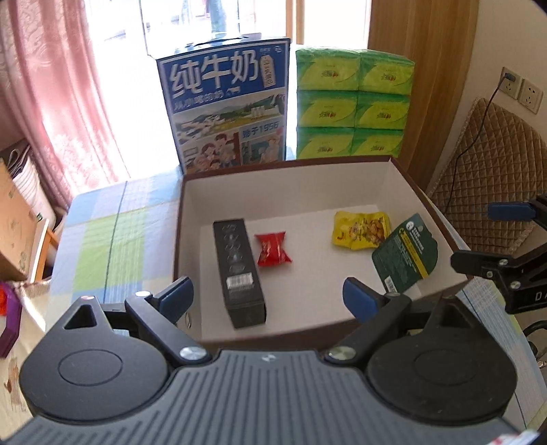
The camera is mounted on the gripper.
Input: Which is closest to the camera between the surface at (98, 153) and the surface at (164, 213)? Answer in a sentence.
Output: Between the surface at (98, 153) and the surface at (164, 213), the one more in the foreground is the surface at (164, 213).
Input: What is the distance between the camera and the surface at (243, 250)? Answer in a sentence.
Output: The distance from the camera to the surface at (243, 250) is 31.3 cm.
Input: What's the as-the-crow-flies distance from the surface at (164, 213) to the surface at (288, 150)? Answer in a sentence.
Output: The straight-line distance between the surface at (164, 213) and the surface at (288, 150) is 30.2 cm.
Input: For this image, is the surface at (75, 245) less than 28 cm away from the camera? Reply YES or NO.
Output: NO.
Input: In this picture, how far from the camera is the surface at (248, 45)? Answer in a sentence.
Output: Measured from the camera, the surface at (248, 45) is 33.1 cm away.
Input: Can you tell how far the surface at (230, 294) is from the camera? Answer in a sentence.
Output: Seen from the camera, the surface at (230, 294) lies at a depth of 27.2 cm.
